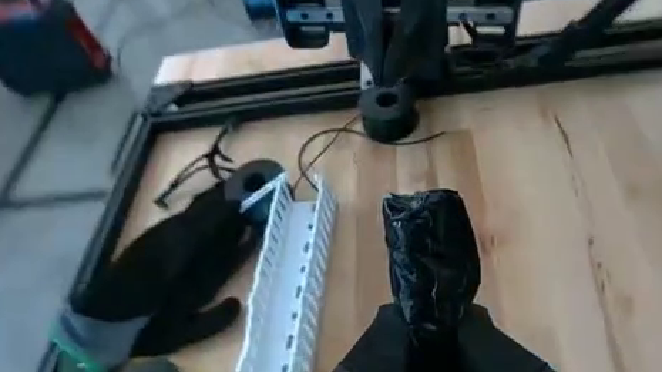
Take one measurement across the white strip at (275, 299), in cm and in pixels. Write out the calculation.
Real size ≈ 6.2 cm
Endpoints: (249, 295), (319, 308)
Size in the image = √((319 − 249)² + (308 − 295)²) = 71 px
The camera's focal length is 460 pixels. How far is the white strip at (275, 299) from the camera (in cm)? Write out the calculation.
Depth = focal length × real size / size in the image = 460 × 6.2 / 71 = 40.2 cm
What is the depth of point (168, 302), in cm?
43.2
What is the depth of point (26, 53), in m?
2.09
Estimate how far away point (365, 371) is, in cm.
7.2
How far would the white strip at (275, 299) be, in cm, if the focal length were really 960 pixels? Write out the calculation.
Depth = focal length × real size / size in the image = 960 × 6.2 / 71 = 83.8 cm
